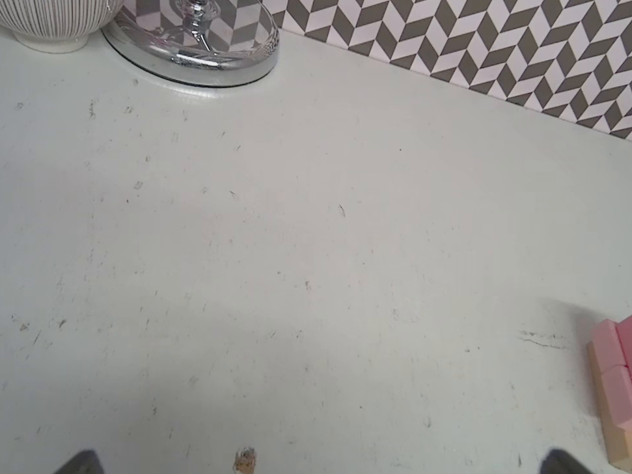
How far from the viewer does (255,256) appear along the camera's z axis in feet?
0.85

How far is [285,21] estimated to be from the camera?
1.455 feet

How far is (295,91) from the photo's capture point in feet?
1.23

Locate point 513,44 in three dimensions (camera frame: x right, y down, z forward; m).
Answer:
(0.209, -0.192, 0.459)

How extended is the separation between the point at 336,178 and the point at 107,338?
185mm

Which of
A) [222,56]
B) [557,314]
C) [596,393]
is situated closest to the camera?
[596,393]

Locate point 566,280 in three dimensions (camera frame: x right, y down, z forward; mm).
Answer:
(188, 30, 333)

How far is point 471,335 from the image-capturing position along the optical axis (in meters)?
0.27

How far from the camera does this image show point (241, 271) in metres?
0.25

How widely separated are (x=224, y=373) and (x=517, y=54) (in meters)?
0.44

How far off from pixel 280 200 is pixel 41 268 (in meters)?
0.14

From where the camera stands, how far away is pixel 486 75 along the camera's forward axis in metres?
0.48

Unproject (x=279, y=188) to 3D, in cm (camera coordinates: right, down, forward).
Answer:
(-2.4, -3.1, 29.9)

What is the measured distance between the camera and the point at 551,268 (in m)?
0.34

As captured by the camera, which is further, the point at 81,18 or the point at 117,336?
the point at 81,18

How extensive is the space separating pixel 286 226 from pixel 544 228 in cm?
22.4

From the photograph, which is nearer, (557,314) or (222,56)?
(557,314)

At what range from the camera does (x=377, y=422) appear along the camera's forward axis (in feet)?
0.73

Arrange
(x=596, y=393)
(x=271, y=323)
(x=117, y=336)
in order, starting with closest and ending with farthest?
(x=117, y=336), (x=271, y=323), (x=596, y=393)

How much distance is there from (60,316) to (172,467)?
83 mm

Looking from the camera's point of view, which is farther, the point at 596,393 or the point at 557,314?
the point at 557,314

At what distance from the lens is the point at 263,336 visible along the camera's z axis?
23.0cm
